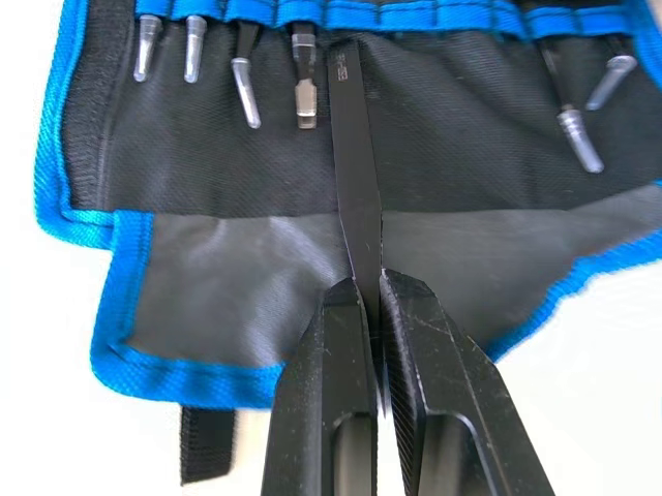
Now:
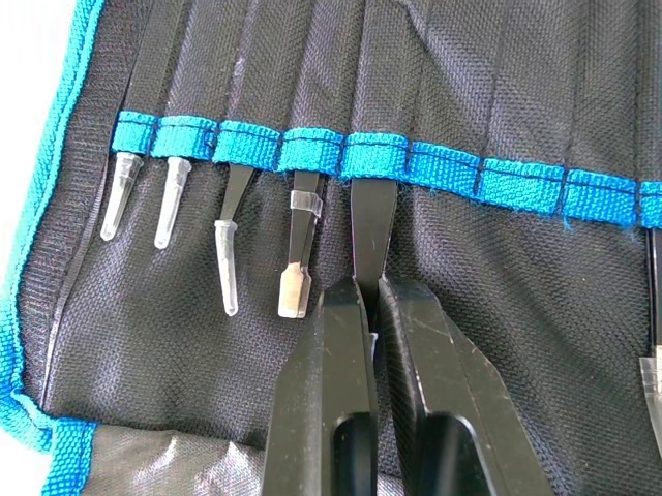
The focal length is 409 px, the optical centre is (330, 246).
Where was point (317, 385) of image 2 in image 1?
on the gripper
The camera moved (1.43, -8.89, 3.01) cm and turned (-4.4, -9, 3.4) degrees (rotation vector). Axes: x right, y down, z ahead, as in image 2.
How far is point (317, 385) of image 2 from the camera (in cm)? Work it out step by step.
Same point in image 1: it moves with the camera, so can't triangulate
Depth ≈ 6.2 cm
